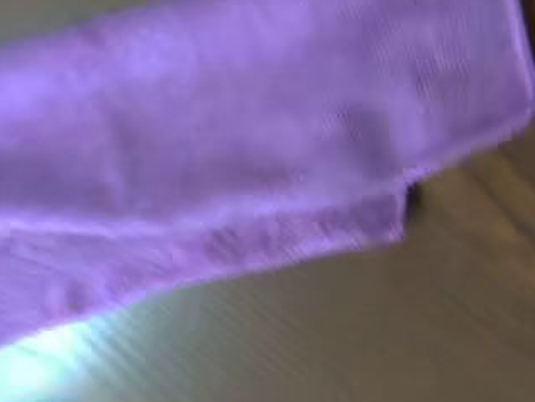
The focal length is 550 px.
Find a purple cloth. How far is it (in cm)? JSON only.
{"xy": [190, 143], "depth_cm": 24.9}
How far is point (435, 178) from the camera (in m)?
0.234
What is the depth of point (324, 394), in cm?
27.0
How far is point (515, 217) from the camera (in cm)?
23.2
